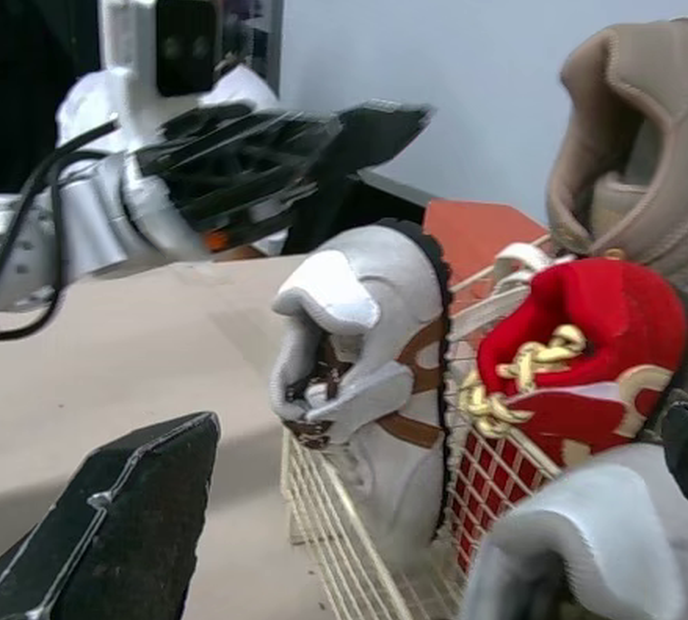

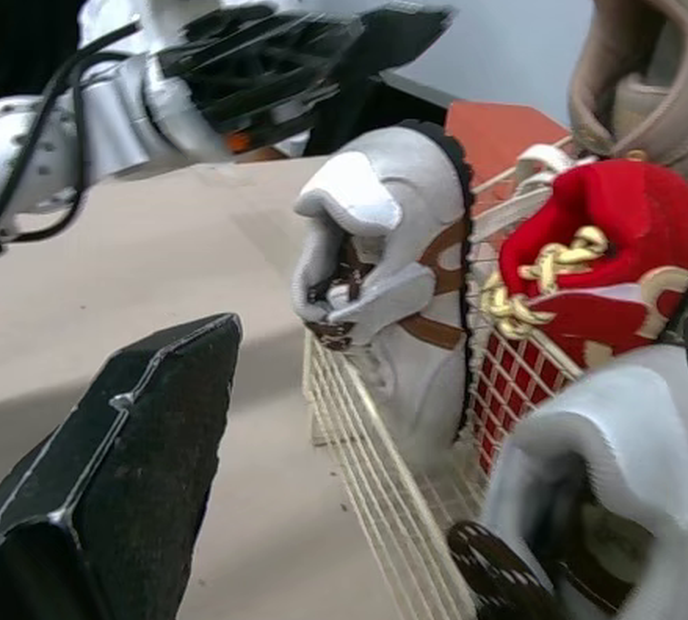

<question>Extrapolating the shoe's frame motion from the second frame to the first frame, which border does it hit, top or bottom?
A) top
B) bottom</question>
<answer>B)</answer>
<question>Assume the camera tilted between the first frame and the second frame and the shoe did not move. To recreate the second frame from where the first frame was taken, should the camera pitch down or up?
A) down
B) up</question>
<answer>A)</answer>
